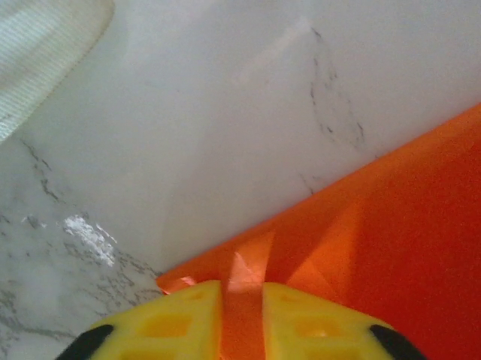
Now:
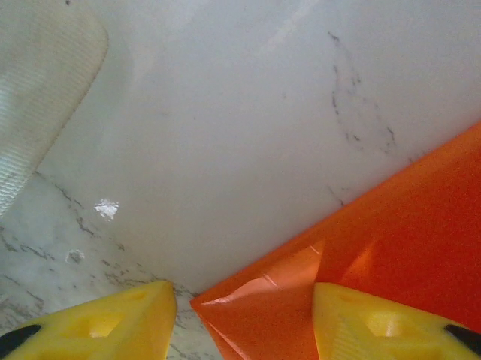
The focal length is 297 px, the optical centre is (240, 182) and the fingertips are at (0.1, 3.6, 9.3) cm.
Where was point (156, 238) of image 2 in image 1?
[124, 211]
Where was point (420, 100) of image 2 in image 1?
[388, 101]
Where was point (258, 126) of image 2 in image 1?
[239, 108]
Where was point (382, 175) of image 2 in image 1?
[350, 167]
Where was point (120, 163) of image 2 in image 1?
[98, 129]
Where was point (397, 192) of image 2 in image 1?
[357, 187]
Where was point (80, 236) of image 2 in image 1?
[42, 199]
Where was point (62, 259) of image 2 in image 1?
[17, 222]
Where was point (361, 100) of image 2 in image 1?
[336, 95]
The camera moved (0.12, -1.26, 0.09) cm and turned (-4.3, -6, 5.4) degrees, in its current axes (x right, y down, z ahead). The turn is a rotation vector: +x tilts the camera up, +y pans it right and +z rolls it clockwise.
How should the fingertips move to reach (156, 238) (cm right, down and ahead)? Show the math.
Same point in image 1: (124, 211)
Lens distortion: small
With the camera's turn undone = (124, 211) rotated by (4.3, 6, -5.4) degrees = (161, 197)
Parallax in y = 197 - 238 = -41 px
Pixels from centre = 197 - 182 = 15 px
Depth = (focal length * move down - pixels from centre * move ahead) / parallax = (297 * (-1.26) - 15 * 0.09) / (-41) = (-374.22 - 1.35) / (-41) = -375.57 / (-41) = 9.2 cm
Right of the camera = (x - centre x) * depth / focal length = (156 - 240) * 9.2 / 297 = -2.6 cm
Down from the camera = (y - centre y) * depth / focal length = (238 - 182) * 9.2 / 297 = 1.7 cm
From the fingertips = (right, down, depth) - fingertips = (-2.6, 1.7, 9.2) - (0.1, 3.6, 9.3) = (-2.7, -1.9, -0.1) cm
Between the fingers? maybe
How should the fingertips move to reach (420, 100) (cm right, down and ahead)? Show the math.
Same point in image 1: (388, 101)
Lens distortion: small
With the camera's turn undone = (388, 101) rotated by (4.3, 6, -5.4) degrees = (423, 54)
Parallax in y = 54 - 100 = -46 px
Pixels from centre = 54 - 182 = -128 px
Depth = (focal length * move down - pixels from centre * move ahead) / parallax = (297 * (-1.26) - (-128) * 0.09) / (-46) = (-374.22 - (-11.52)) / (-46) = -362.7 / (-46) = 7.9 cm
Right of the camera = (x - centre x) * depth / focal length = (420 - 240) * 7.9 / 297 = 4.8 cm
Down from the camera = (y - centre y) * depth / focal length = (100 - 182) * 7.9 / 297 = -2.2 cm
From the fingertips = (right, down, depth) - fingertips = (4.8, -2.2, 7.9) - (0.1, 3.6, 9.3) = (4.7, -5.8, -1.4) cm
Between the fingers? no
